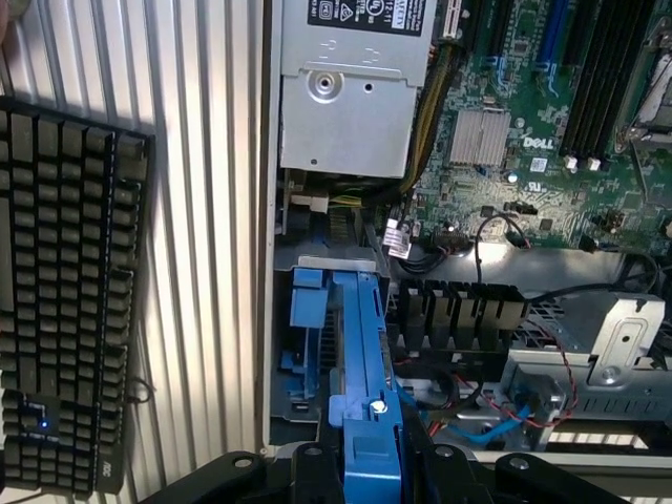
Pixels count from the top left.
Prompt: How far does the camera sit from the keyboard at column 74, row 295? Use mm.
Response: That's 371mm.

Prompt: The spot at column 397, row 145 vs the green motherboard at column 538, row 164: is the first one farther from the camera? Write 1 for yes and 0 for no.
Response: 0

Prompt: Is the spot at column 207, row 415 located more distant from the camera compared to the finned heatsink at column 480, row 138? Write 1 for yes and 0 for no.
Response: 1

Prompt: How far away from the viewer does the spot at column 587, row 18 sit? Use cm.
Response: 30.5cm or so.

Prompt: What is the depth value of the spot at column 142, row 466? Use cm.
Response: Estimated at 50.6cm.

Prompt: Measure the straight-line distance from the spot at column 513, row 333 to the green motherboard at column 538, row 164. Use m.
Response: Somewhere around 0.145m.

